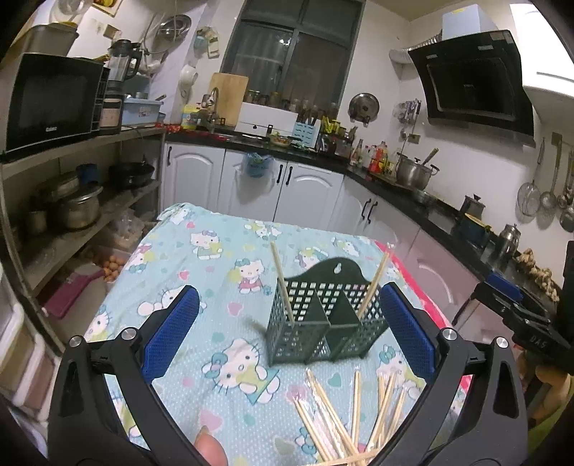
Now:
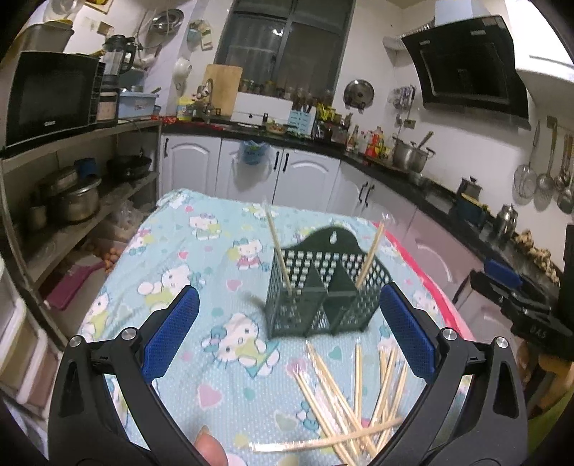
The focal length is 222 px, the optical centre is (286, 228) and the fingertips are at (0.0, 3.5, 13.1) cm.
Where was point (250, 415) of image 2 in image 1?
[250, 439]
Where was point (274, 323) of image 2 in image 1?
[275, 351]
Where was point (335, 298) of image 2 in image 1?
[337, 329]
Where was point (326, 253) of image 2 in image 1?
[330, 284]
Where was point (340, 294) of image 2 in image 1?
[343, 326]
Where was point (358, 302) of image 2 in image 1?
[360, 332]
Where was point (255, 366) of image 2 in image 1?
[255, 393]
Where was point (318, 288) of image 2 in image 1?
[320, 321]
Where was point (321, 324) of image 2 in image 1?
[321, 351]
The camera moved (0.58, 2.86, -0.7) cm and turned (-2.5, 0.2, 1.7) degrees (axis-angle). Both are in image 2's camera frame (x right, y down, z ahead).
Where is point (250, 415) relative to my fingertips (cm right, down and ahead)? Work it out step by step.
Same point in image 1: (250, 439)
Lens distortion: too large to triangulate
Depth ~ 18.9 cm
Right of the camera ~ -4.2 cm
Down from the camera ~ 22.0 cm
From the fingertips = (right, down, depth) - fingertips = (-4.2, 22.0, 18.9) - (0.0, 3.5, 13.1) = (-4.2, 18.5, 5.8) cm
Between the fingers? no
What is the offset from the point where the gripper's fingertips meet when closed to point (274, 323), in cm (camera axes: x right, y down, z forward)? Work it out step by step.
Same point in image 1: (275, 351)
Lens distortion: too large to triangulate
Depth ~ 29.2 cm
Right of the camera ~ -1.7 cm
Down from the camera ~ 13.3 cm
From the fingertips = (right, down, depth) - fingertips = (-1.7, 13.3, 29.2) - (0.0, 3.5, 13.1) = (-1.7, 9.8, 16.1) cm
Between the fingers? no
